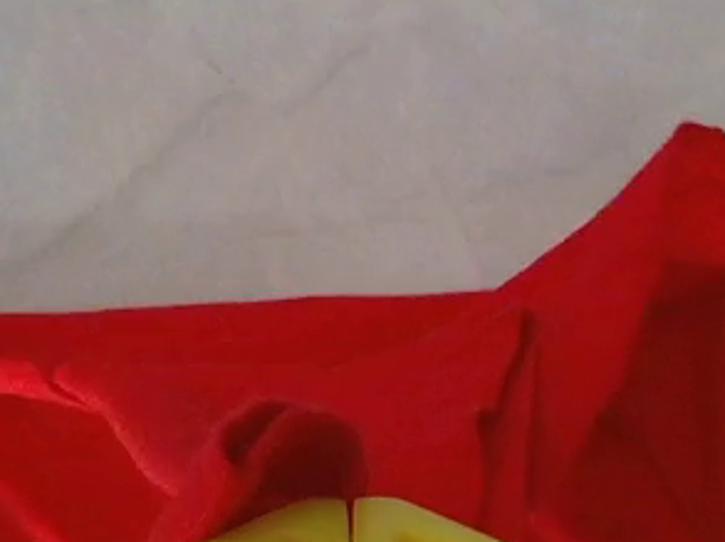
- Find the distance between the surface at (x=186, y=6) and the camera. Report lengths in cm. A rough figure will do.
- around 39 cm
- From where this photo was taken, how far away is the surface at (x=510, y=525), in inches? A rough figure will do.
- around 10 in
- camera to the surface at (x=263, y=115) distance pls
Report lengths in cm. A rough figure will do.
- around 36 cm
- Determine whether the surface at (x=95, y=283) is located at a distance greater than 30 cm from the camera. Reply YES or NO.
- YES
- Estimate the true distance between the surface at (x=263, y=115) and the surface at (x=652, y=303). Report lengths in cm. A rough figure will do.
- around 16 cm
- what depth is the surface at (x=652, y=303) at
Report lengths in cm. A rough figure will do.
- around 26 cm
